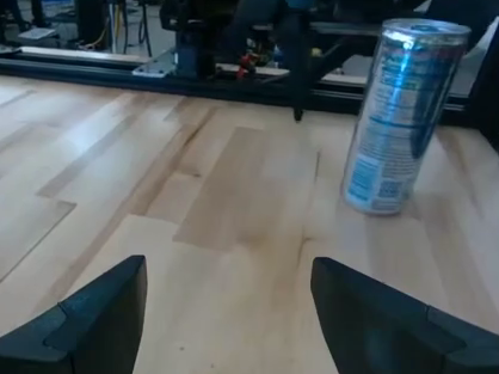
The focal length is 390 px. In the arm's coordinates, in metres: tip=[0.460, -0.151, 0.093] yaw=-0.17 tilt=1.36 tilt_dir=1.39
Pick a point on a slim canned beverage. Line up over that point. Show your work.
Slim canned beverage: at (423, 44)
Going straight down, the gripper lands: below the picture
Error right in the picture ≈ 0.127 m
Error up in the picture ≈ 0.171 m
Picture right, in the arm's axes = (cos(yaw), sin(yaw)) = (cos(-0.17), sin(-0.17)) = (0.986, -0.169)
Picture up, in the arm's axes = (-sin(yaw), cos(yaw)) = (0.169, 0.986)
Move = error right * picture right + error up * picture up = 0.127 * (0.986, -0.169) + 0.171 * (0.169, 0.986) = (0.154, 0.147) m
Goal = tip + move = (0.460, -0.151) + (0.154, 0.147) = (0.614, -0.004) m
Length of the move = sqrt(0.154^2 + 0.147^2) = 0.213 m
Already lined up (within 0.02 m)? 0.213 >= 0.02, so no
